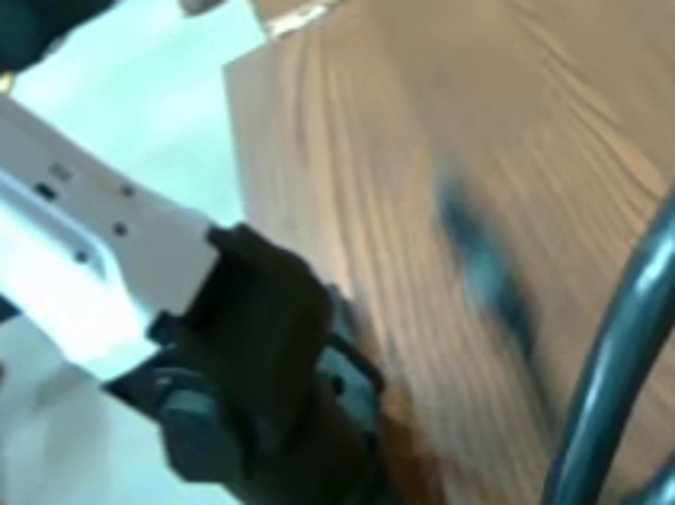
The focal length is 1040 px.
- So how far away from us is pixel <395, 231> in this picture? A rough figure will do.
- 69 cm
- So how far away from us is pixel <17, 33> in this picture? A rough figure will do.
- 381 cm
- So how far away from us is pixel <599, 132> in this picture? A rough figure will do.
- 66 cm
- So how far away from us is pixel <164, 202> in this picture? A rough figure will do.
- 44 cm
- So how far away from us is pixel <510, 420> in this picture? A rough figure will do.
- 53 cm
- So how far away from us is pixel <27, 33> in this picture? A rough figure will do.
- 381 cm
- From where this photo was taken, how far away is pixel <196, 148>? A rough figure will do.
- 276 cm
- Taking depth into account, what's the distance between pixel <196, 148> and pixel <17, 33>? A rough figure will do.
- 136 cm
